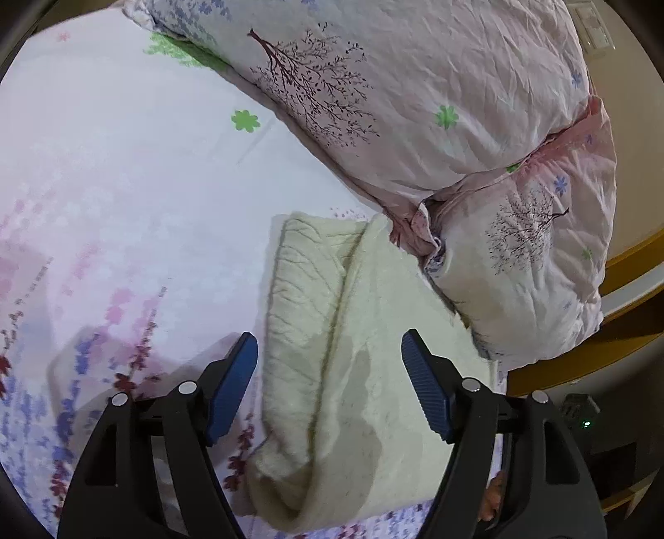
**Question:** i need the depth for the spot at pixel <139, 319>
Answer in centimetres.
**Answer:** 8cm

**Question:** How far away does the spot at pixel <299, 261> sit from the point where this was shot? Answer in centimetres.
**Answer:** 15cm

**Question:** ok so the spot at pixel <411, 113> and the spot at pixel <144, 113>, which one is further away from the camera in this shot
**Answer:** The spot at pixel <411, 113>

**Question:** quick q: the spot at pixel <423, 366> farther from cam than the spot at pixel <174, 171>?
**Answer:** No

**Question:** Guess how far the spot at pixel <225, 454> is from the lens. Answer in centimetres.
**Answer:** 8cm

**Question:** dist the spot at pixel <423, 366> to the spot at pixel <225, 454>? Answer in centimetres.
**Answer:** 9cm

